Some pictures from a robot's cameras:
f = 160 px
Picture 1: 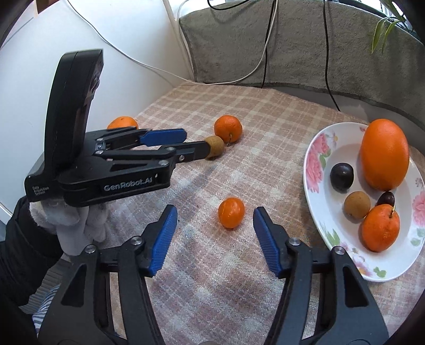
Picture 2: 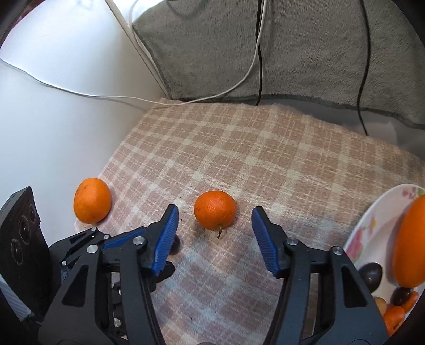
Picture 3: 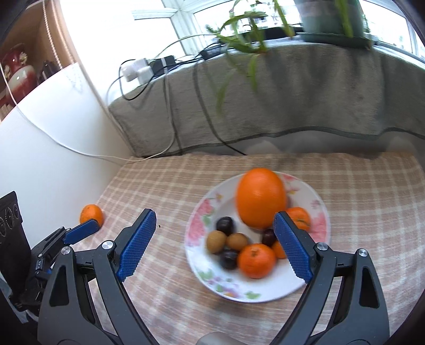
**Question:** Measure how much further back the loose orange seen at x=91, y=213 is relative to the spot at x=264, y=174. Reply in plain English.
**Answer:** The loose orange seen at x=91, y=213 is farther by 11.5 centimeters.

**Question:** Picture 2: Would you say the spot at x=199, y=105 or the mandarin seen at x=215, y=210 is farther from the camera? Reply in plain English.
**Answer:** I think the spot at x=199, y=105.

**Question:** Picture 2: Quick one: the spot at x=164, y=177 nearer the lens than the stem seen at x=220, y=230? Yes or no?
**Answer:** No

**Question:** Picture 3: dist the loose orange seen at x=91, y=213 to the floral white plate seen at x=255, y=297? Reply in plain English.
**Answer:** I'd say 37.4 centimeters.

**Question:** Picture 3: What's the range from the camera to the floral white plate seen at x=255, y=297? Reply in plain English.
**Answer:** Estimated at 12.0 centimeters.

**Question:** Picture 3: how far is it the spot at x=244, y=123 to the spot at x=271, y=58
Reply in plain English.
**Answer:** Estimated: 13.5 centimeters.

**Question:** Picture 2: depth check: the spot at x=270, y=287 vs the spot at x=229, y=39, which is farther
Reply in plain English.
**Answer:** It's the spot at x=229, y=39.

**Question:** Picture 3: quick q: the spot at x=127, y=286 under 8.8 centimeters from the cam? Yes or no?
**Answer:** No

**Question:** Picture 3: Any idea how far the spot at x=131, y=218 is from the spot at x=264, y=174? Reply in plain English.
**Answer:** Best guess: 27.9 centimeters.

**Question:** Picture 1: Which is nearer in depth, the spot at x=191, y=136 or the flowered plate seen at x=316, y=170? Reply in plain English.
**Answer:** The flowered plate seen at x=316, y=170 is nearer the lens.

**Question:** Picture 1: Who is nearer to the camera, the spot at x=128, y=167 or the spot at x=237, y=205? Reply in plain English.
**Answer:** That's the spot at x=128, y=167.

